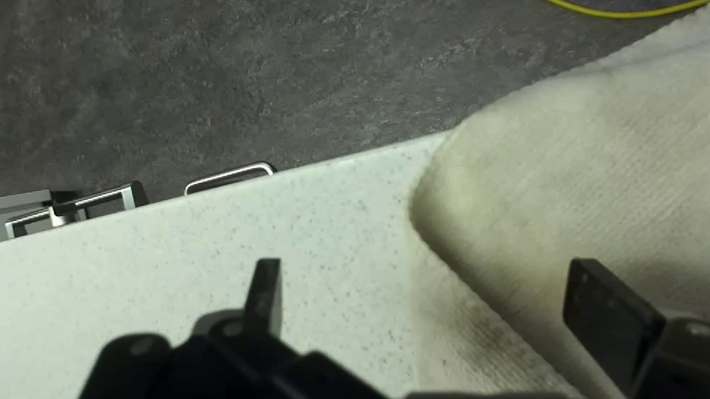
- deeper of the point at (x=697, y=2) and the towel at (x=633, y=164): The point at (x=697, y=2)
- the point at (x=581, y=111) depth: 17.9 centimeters
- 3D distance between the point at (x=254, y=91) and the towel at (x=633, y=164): 136.0 centimeters
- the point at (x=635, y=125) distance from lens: 17.1 centimeters
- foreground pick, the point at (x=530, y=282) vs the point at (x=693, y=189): The point at (x=693, y=189)
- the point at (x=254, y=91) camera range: 145.0 centimeters
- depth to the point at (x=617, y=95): 17.3 centimeters
